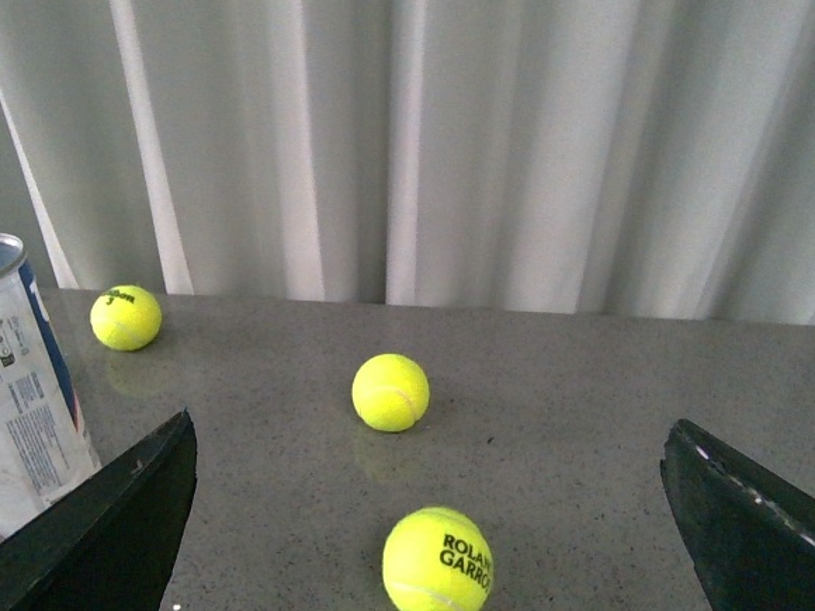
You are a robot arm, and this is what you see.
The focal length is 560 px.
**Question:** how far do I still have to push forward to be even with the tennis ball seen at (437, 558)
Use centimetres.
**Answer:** 12.9

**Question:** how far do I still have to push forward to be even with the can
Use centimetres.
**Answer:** 17.4

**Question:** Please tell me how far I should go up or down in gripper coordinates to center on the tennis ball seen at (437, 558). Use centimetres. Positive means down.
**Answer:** 21.6

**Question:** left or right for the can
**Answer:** left

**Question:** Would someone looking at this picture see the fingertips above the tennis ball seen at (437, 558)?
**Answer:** yes

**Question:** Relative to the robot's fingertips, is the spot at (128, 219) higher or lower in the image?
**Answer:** higher

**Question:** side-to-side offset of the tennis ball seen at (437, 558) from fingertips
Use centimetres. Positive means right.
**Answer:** 2.8

